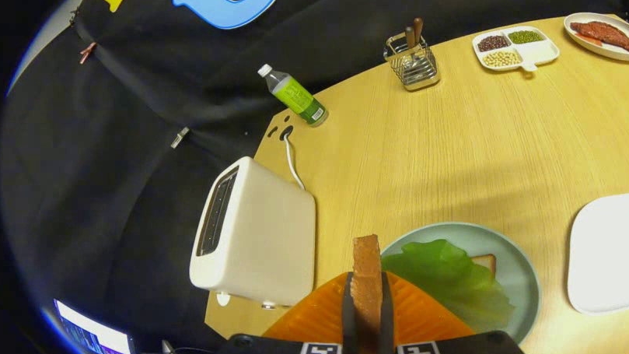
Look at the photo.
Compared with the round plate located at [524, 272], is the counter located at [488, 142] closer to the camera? no
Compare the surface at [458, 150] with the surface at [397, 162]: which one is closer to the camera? the surface at [458, 150]
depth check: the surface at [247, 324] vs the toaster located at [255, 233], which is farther the surface at [247, 324]
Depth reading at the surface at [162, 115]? 955 millimetres
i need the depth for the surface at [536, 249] 177 millimetres
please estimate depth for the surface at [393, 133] 431 millimetres
